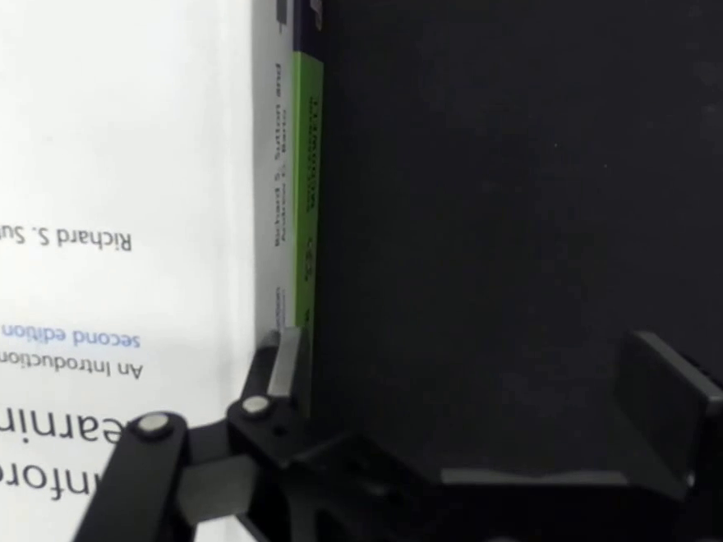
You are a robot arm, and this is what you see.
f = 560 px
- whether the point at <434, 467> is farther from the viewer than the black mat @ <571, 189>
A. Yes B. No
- A.
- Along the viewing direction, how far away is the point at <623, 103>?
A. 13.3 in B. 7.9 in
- B.
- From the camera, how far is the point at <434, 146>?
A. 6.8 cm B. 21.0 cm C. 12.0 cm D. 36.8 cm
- B.
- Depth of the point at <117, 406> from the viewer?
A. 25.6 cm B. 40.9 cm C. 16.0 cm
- C.
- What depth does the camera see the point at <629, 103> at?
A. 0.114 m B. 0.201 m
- B.
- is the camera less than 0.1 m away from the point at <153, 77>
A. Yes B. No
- B.
